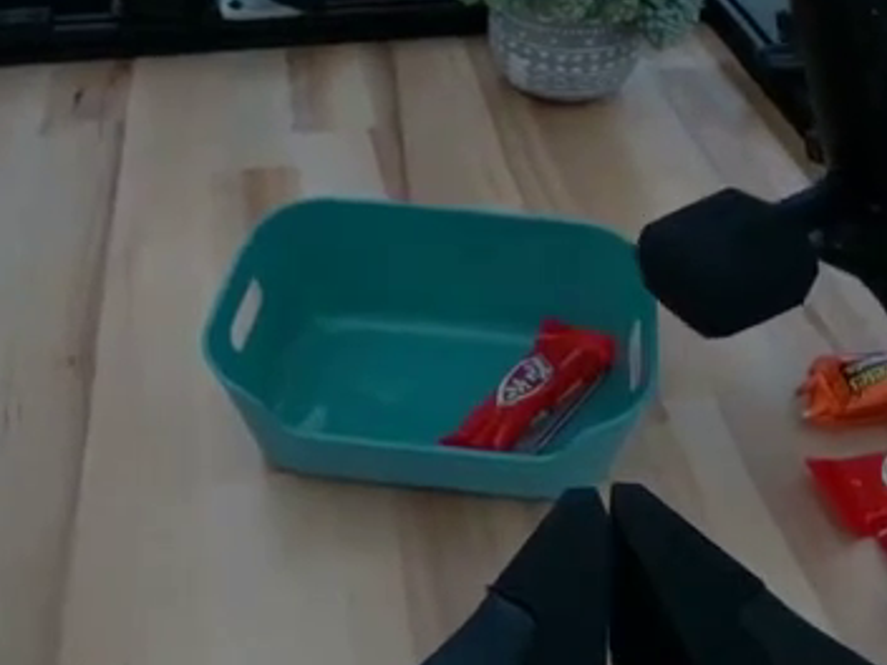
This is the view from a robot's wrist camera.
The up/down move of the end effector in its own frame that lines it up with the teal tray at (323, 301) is 1.4 inches down.
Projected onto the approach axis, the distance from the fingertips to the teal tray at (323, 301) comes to 9.6 inches.
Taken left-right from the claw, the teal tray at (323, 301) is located 3.6 inches to the left.
